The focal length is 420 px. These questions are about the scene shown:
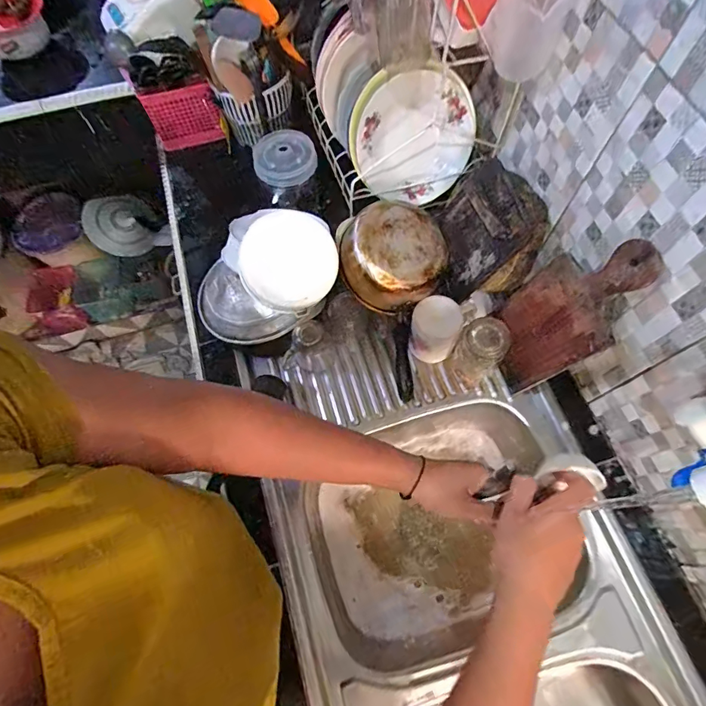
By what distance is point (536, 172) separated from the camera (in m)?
0.657

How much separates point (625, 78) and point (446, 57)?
230 mm

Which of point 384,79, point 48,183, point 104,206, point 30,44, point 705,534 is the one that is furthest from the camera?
point 104,206

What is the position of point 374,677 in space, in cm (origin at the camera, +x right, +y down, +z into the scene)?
(3.0, 44.4, 57.8)

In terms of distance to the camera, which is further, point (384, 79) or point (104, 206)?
point (104, 206)

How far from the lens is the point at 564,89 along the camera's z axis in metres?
0.552

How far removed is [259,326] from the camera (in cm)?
71.5

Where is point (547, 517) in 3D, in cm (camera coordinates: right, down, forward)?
(18.8, 15.9, 40.8)

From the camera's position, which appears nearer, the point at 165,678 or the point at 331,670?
the point at 165,678

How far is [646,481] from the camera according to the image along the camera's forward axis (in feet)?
2.024

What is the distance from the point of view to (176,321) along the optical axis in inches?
68.52

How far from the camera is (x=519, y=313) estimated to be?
2.249 feet

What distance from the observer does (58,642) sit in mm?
200

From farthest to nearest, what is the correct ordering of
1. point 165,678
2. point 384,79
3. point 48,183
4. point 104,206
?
point 104,206, point 48,183, point 384,79, point 165,678

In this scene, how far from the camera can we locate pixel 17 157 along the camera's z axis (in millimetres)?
1064

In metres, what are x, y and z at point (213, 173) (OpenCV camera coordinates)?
(-0.349, -0.452, 1.056)

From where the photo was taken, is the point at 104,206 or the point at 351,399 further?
the point at 104,206

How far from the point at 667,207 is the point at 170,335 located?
67.75 inches

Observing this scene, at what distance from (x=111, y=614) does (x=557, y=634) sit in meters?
0.608

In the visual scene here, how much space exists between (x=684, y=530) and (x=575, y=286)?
14.04 inches

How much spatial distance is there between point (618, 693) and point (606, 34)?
3.052ft

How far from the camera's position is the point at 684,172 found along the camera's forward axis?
429mm

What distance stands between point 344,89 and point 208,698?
89.4 centimetres
